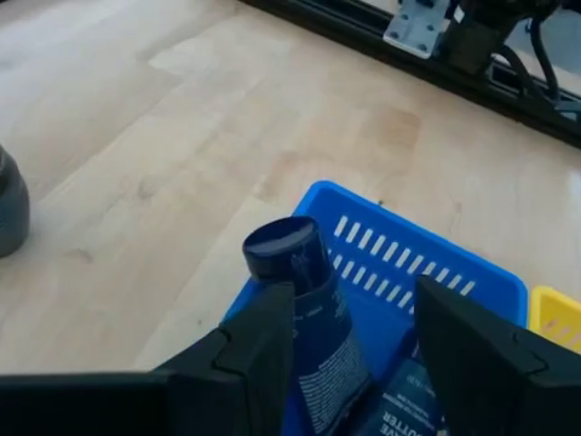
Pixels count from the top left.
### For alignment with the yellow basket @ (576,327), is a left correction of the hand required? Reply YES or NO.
NO

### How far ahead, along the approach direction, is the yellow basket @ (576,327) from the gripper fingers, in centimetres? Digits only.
5.9

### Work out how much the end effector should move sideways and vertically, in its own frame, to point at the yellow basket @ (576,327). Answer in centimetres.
right 11.3, then down 5.4

